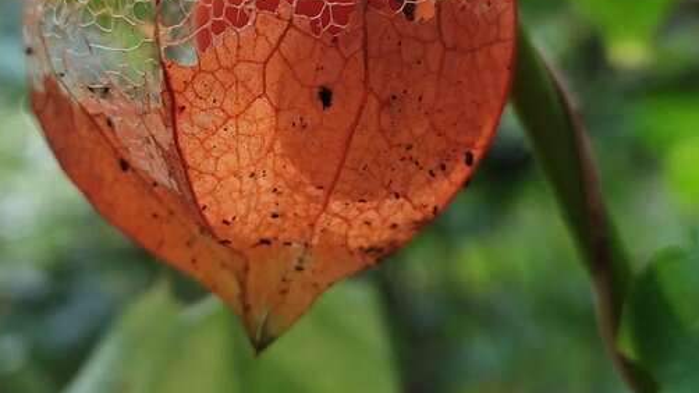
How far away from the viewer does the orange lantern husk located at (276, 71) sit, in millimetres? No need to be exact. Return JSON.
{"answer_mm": 133}
